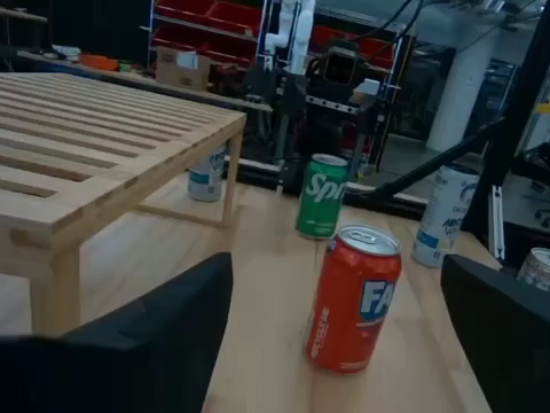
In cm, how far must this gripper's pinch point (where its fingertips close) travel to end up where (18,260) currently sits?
13.0

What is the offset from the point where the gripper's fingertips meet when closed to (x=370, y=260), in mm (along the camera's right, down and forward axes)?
(53, 22, 173)

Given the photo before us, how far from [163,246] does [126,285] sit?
0.092 m

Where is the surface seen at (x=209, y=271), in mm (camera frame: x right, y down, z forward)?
(-16, 16, 92)

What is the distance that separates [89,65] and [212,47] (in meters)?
1.211

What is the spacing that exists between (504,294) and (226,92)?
398.1cm

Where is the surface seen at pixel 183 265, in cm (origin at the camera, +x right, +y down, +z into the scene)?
(-10.4, 6.8, 44.1)

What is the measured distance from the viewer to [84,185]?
0.185 metres

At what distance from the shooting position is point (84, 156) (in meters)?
0.221

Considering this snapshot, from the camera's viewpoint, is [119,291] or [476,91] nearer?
[119,291]

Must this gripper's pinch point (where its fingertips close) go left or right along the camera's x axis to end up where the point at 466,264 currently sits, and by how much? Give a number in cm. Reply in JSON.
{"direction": "right", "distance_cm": 2.9}

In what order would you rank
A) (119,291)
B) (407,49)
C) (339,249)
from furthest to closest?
(407,49), (119,291), (339,249)

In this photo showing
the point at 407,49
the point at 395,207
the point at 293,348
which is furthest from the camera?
the point at 407,49

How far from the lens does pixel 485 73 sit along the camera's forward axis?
438.1cm

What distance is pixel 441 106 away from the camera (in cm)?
455.0

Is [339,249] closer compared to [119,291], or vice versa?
[339,249]

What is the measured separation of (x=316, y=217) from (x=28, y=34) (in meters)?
4.570

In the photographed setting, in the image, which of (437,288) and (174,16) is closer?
(437,288)

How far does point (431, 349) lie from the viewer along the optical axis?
14.60 inches

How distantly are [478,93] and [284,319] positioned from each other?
16.530 ft

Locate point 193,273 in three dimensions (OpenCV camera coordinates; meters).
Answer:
(-0.019, 0.016, 0.090)

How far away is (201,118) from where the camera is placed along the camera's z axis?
0.392 meters

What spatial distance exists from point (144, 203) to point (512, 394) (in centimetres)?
56.3

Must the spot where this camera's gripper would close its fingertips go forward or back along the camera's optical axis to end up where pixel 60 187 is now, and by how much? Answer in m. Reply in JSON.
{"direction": "forward", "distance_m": 0.070}

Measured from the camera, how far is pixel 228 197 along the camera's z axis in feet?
1.798

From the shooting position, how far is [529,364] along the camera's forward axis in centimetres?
6.7

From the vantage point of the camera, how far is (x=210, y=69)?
12.608ft
